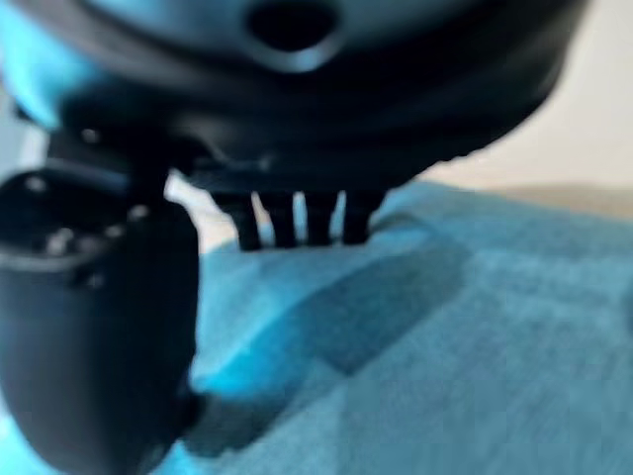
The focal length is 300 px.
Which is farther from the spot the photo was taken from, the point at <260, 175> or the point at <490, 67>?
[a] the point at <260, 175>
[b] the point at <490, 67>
[a]
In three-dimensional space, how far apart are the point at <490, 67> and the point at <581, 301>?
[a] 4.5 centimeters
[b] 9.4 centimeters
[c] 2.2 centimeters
[b]
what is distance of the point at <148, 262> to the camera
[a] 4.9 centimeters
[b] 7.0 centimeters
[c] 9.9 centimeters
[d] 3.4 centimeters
[b]
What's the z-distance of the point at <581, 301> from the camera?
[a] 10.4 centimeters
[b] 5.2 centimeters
[a]
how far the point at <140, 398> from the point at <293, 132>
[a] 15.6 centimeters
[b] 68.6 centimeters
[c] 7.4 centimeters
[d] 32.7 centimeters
[c]
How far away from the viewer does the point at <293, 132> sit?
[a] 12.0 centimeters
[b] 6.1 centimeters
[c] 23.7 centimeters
[b]
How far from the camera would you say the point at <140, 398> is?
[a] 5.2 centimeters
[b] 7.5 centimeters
[b]
